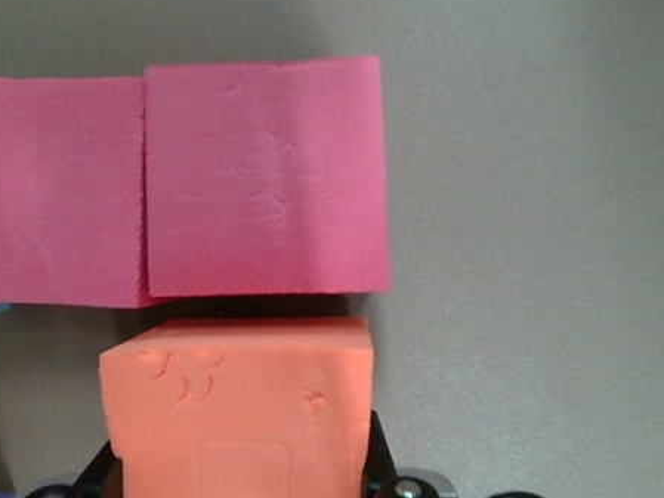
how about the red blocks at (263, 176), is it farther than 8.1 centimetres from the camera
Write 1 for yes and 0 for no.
1
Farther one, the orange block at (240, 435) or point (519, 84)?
point (519, 84)
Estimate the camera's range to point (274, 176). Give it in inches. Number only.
5.5
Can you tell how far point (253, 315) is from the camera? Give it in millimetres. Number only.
201
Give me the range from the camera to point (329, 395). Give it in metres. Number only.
0.126
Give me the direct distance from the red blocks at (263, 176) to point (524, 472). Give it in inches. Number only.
5.4
